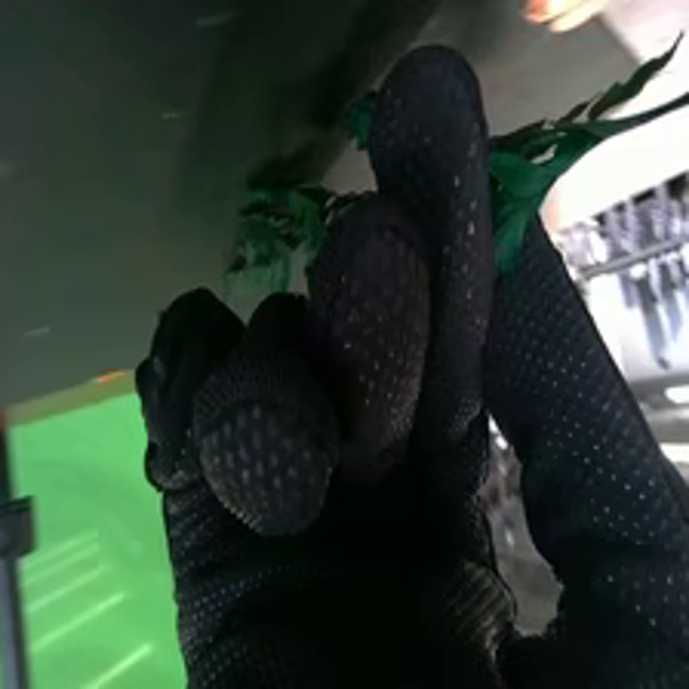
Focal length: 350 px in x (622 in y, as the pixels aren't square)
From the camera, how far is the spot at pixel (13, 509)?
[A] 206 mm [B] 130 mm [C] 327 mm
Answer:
[C]
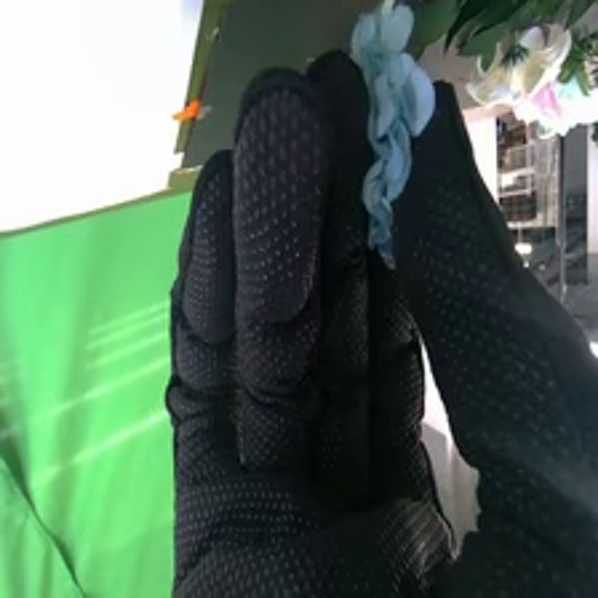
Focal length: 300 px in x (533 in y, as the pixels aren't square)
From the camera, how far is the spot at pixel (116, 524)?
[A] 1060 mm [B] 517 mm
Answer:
[A]
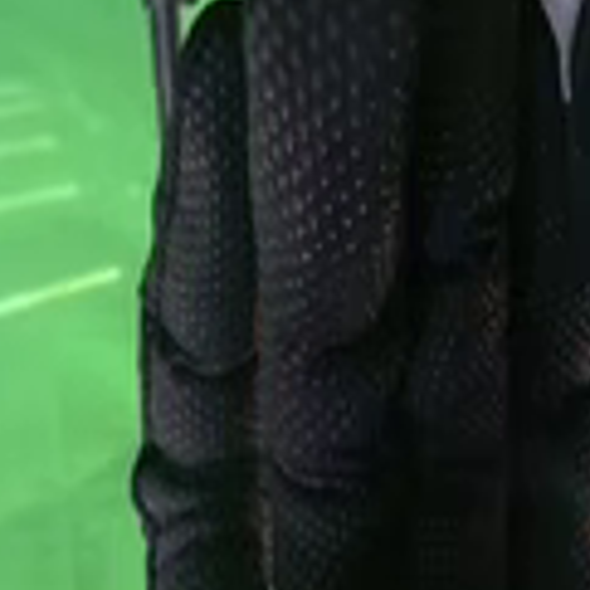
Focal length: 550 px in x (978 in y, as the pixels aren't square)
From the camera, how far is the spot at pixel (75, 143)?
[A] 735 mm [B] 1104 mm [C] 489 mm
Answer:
[B]
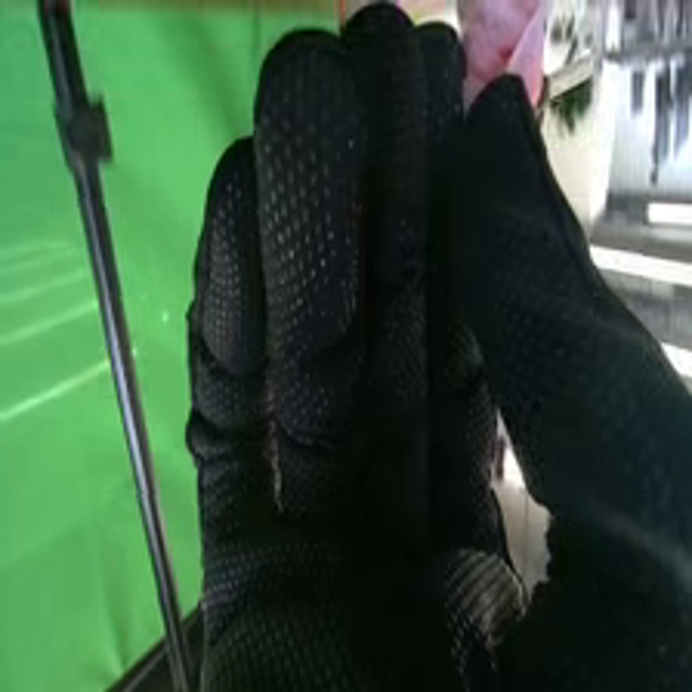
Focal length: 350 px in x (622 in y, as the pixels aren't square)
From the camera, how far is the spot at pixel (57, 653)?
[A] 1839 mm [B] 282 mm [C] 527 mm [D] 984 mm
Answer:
[D]
